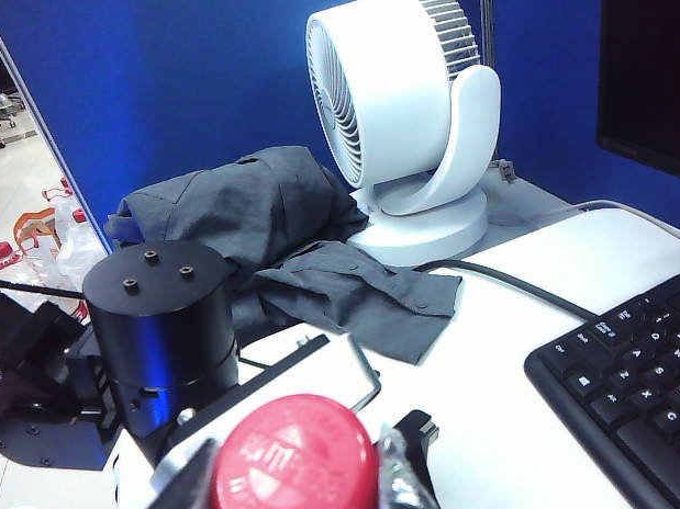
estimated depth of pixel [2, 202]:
100.6 in
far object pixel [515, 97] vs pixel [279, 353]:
Pixel [515, 97]
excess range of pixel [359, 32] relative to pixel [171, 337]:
10.5 in
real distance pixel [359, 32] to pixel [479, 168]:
7.3 in
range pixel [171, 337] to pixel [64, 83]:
19.2 in
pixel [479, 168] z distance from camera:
20.9 in
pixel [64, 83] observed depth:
22.2 in
